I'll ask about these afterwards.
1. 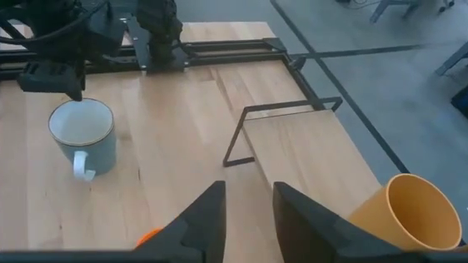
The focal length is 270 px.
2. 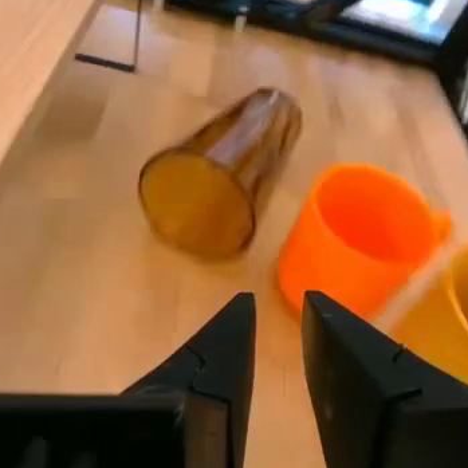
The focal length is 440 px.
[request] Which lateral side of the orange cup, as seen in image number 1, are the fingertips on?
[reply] Left
